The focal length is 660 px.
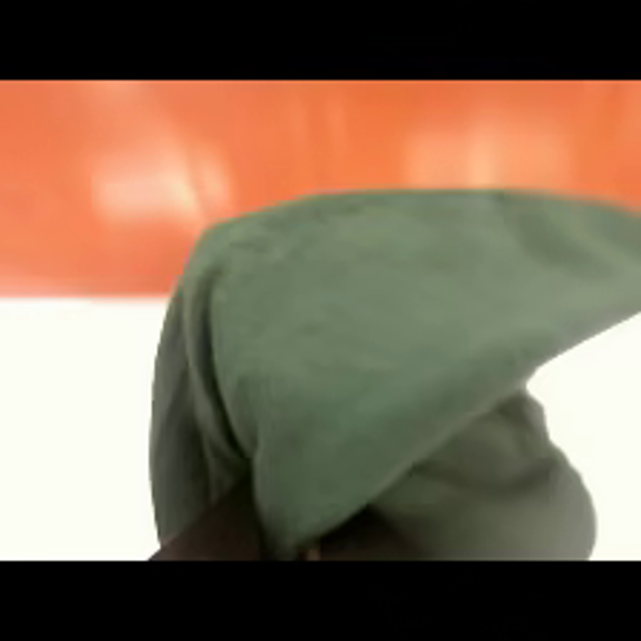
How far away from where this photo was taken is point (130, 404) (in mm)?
699

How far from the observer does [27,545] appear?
63.0 centimetres

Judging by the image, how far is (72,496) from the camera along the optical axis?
0.651 metres

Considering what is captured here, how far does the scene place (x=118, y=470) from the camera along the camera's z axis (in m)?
0.660

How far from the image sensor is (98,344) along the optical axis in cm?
73.7

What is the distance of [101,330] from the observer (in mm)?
746

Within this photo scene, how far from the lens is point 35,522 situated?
64.1cm

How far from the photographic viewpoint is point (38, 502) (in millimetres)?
652

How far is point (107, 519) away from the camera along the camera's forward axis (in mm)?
635
